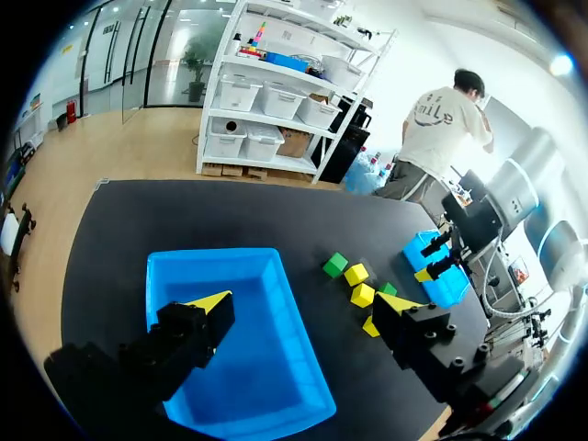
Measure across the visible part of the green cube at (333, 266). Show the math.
Physical size ≈ 4.2 cm
Edge pixels: (327, 273), (344, 257)
Size in the image = √((344 - 327)² + (273 - 257)²) = 23 px
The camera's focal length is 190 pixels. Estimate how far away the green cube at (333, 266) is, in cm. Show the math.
Depth = focal length × physical size / size in the image = 190 × 4.2 / 23 = 34.7 cm
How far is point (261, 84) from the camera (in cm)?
108.3
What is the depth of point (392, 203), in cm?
68.6
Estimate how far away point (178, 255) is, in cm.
19.3
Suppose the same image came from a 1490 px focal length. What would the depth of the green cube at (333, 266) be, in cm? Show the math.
Depth = focal length × physical size / size in the image = 1490 × 4.2 / 23 = 272.1 cm
